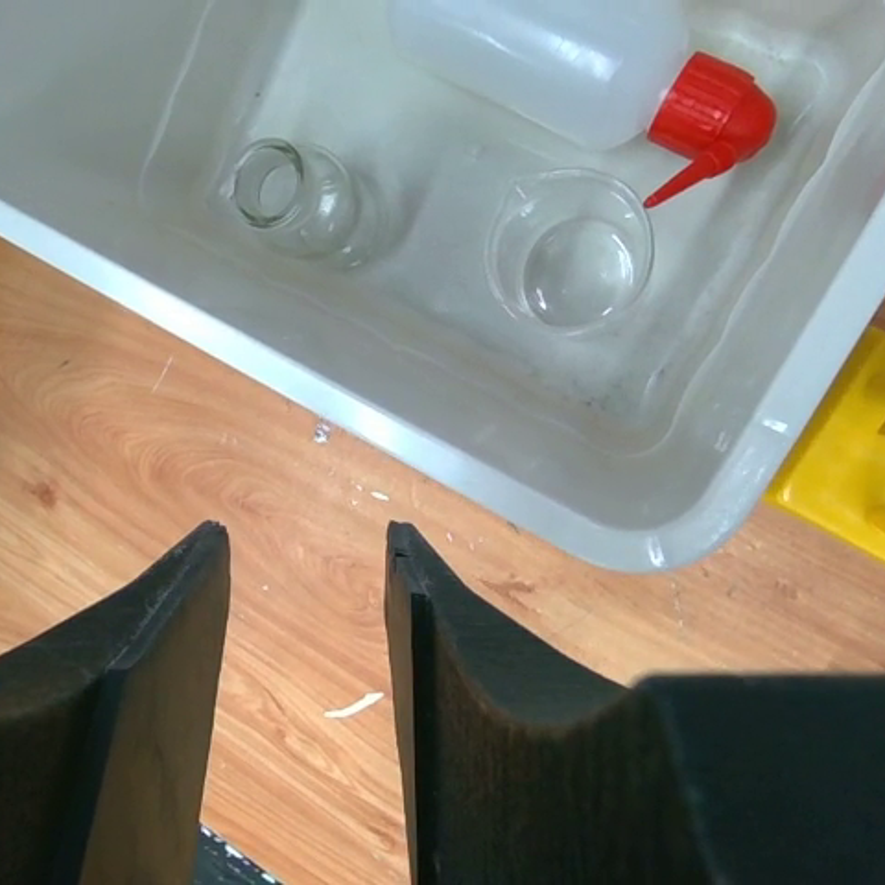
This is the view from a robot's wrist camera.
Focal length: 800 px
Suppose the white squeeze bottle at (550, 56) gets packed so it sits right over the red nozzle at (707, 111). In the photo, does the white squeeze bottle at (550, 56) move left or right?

right

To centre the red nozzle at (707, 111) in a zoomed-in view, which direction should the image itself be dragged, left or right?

left

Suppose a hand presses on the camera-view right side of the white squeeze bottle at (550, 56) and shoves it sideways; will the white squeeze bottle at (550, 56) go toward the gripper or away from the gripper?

toward the gripper

